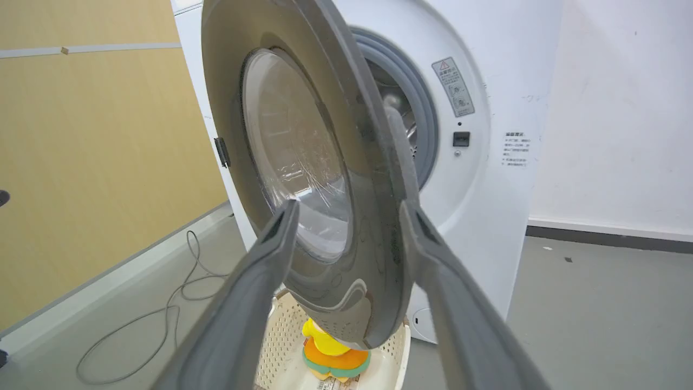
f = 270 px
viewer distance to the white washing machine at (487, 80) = 0.324 meters.
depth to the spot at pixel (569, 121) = 0.699 meters.
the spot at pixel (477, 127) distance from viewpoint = 0.366 meters.
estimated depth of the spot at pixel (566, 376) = 0.498 meters.
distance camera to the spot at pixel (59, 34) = 0.696 meters.
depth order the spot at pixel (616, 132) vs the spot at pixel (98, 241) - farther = The spot at pixel (98, 241).
